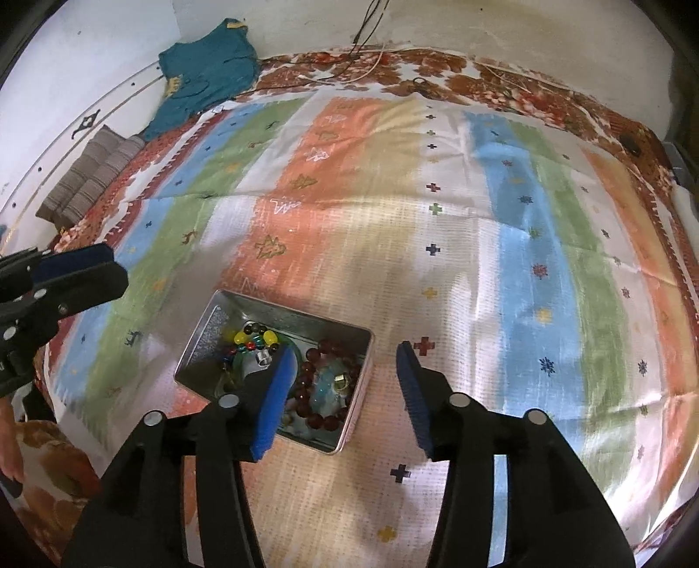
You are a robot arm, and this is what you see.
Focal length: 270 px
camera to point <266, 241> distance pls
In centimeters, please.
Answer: 32 centimeters.
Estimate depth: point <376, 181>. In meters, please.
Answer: 0.35 meters.
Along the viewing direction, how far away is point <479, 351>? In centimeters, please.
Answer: 23 centimeters.
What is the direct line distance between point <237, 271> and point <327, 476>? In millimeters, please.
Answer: 234 millimeters.
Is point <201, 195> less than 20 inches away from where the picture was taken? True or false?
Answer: True.
